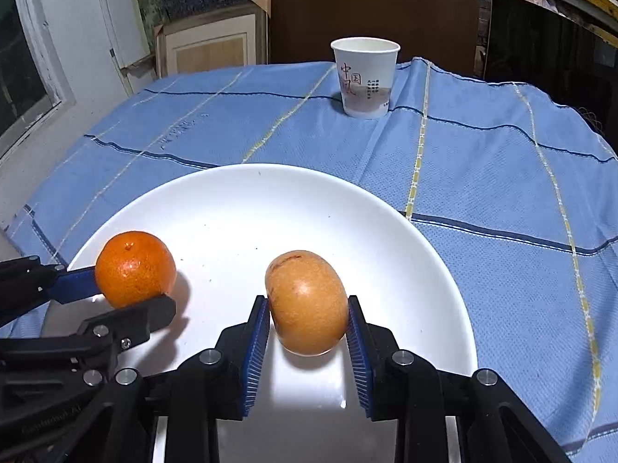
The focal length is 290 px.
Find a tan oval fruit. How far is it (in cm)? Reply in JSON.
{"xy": [307, 297], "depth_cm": 10.1}
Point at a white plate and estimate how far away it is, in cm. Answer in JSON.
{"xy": [307, 452], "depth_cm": 10.7}
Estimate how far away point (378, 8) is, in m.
0.797
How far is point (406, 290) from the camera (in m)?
0.142
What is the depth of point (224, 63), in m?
1.063
